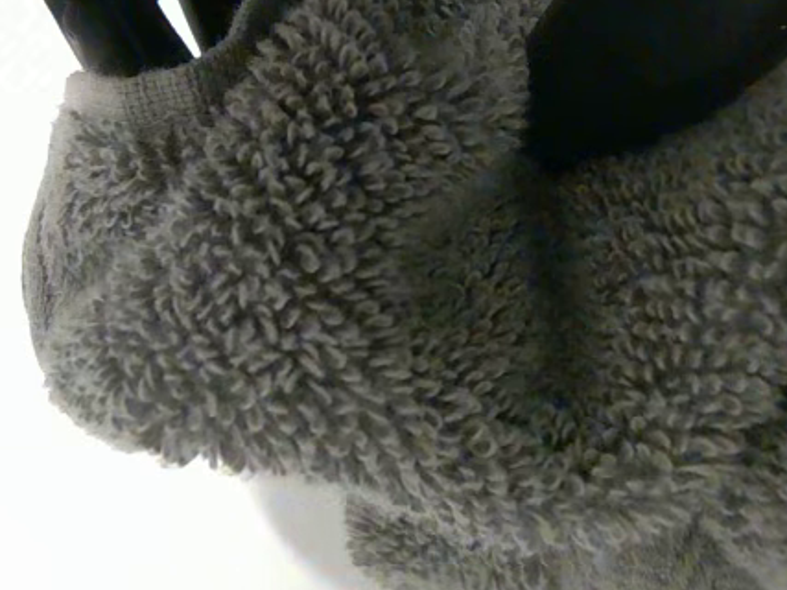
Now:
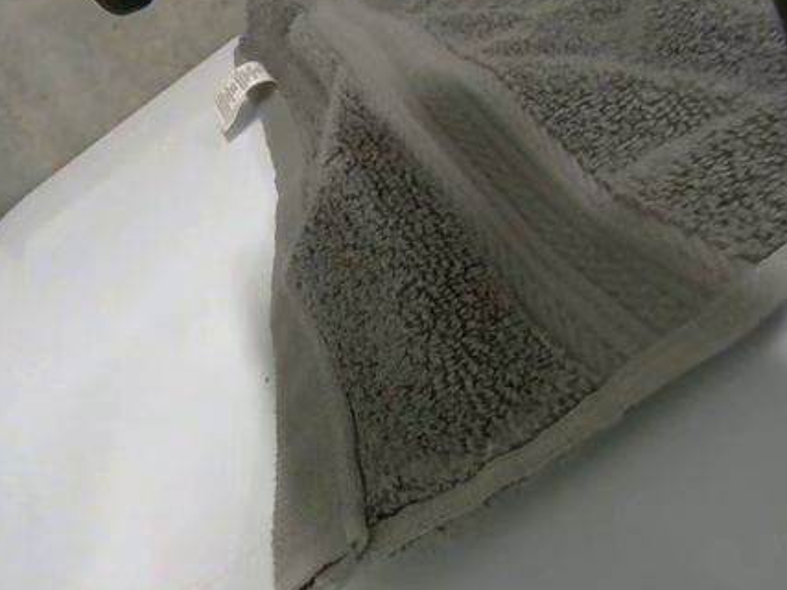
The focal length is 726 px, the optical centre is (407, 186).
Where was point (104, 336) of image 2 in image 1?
out of view
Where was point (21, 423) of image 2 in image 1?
out of view
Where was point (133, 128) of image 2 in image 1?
out of view
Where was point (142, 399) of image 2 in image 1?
out of view
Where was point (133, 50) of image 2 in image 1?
out of view
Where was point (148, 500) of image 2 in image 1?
out of view
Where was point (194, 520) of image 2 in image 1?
out of view
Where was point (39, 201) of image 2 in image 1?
out of view
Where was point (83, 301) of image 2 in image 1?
out of view
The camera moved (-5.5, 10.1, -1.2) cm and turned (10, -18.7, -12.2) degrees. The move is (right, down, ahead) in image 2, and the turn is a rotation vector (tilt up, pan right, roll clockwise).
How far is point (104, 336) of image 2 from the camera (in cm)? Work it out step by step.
In image 1: out of view, so can't triangulate
Estimated depth ≈ 31.3 cm
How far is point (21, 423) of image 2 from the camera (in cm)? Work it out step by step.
In image 1: out of view, so can't triangulate
Estimated depth ≈ 29.6 cm
